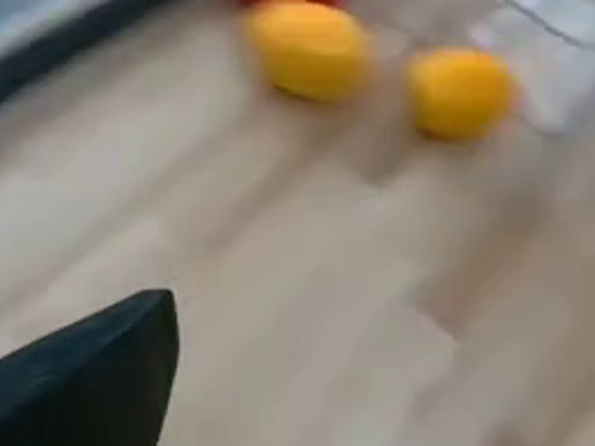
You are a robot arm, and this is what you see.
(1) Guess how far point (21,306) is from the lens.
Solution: 384 mm
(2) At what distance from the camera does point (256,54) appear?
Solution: 462 mm
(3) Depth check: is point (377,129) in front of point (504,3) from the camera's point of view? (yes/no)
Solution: Yes
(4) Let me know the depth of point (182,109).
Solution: 457 mm
